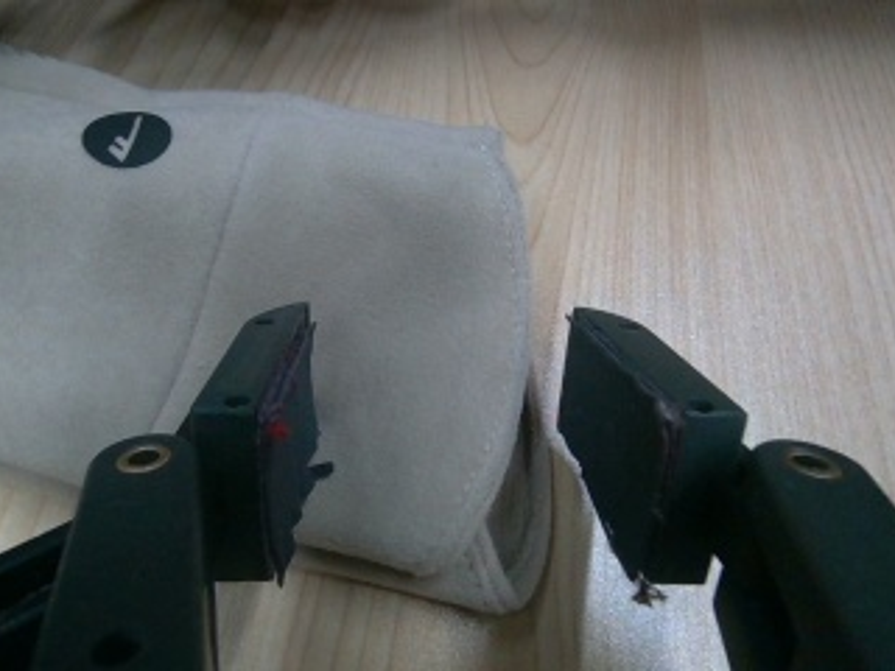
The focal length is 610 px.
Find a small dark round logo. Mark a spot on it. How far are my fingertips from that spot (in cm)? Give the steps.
Where the fingertips would meet: pixel (435, 376), depth ≈ 11.4 cm
Small dark round logo: pixel (130, 135), depth ≈ 12.7 cm
Ahead = object depth - fingertip depth = 12.7 - 11.4 = 1.3 cm
Right of the fingertips ≈ -6.3 cm
Down from the fingertips ≈ -4.9 cm
Distance = sqrt(ahead^2 + right^2 + down^2) = sqrt(1.3^2 + (-6.3)^2 + (-4.9)^2) = 8.1 cm
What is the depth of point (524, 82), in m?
0.163
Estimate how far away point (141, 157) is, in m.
0.123
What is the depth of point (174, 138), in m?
0.126
